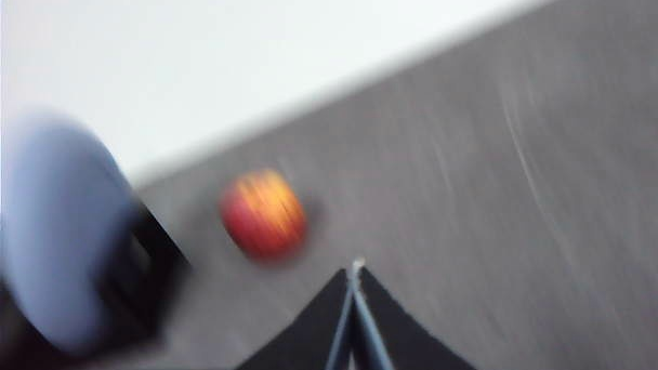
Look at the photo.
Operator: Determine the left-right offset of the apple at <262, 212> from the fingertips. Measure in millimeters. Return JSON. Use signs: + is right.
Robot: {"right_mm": -82}
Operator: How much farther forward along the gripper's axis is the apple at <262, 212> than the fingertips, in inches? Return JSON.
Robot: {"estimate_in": 11.1}
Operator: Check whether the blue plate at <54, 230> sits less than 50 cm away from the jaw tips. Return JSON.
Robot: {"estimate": true}
